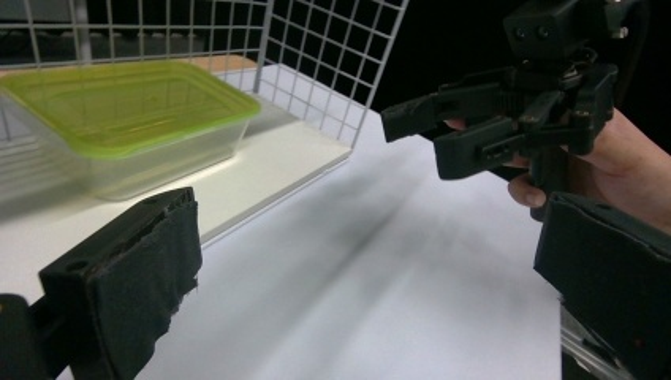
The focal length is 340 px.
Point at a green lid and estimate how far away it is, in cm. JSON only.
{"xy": [122, 108], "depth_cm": 28.0}
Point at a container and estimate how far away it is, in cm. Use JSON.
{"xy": [146, 105], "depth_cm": 29.3}
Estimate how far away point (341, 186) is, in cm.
35.9
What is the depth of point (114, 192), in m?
0.226
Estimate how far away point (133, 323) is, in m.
0.063
